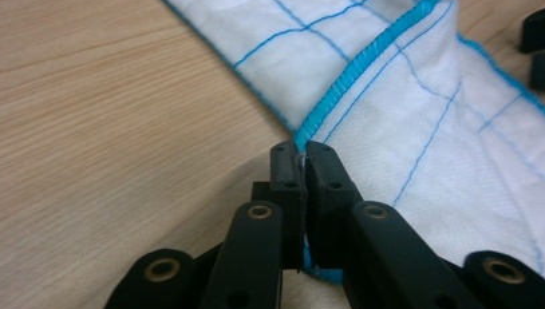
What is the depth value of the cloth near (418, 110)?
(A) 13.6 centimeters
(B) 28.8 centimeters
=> (A)
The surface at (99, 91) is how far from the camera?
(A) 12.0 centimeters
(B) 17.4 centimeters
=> (A)
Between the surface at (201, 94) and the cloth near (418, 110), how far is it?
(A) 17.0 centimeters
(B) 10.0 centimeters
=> (B)
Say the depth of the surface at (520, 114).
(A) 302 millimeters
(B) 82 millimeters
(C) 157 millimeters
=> (C)
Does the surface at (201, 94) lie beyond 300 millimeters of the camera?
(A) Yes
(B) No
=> (B)
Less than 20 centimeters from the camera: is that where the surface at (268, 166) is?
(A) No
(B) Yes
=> (B)
